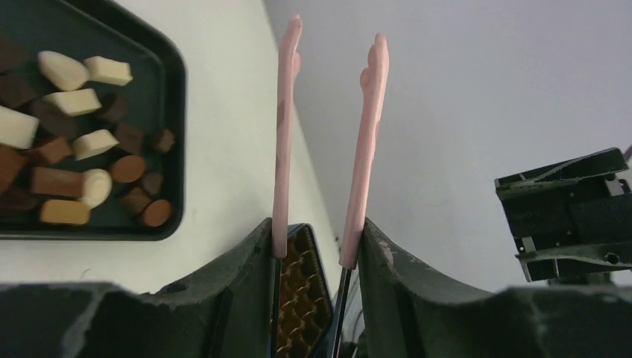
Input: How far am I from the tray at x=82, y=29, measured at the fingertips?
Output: 12.8 in
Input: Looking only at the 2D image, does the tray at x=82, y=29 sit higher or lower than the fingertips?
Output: higher
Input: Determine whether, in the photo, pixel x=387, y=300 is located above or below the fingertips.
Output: below
